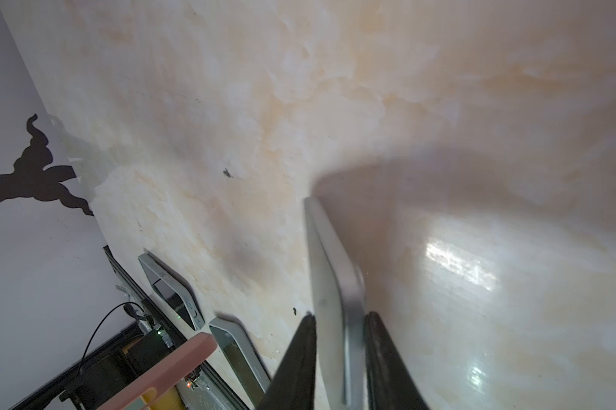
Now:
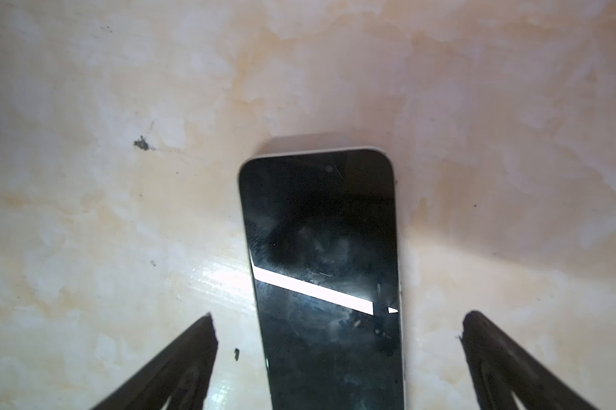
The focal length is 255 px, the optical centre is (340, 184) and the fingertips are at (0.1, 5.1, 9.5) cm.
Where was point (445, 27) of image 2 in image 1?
[416, 86]
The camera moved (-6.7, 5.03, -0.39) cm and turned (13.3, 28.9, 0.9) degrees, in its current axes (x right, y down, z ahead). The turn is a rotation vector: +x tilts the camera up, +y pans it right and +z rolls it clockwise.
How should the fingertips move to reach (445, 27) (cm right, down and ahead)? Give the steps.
In image 1: (416, 86)
Lens distortion: small
Without the rotation = (416, 86) rotated by (-13.3, -28.9, -0.9) degrees = (282, 151)
Shift in x = 282 - 445 = -163 px
Pixels from centre = 282 - 340 = -58 px
Depth = (focal length * move right - pixels from centre * move ahead) / shift = (255 * (-6.7) - (-58) * (-0.39)) / (-163) = (-1708.5 - 22.62) / (-163) = -1731.12 / (-163) = 10.6 cm
Right of the camera ≈ 4.4 cm
Down from the camera ≈ -6.1 cm
From the fingertips = (right, down, depth) - fingertips = (4.4, -6.1, 10.6) - (0.1, 5.1, 9.5) = (4.3, -11.2, 1.1) cm
Would the fingertips close on that exact spot? no
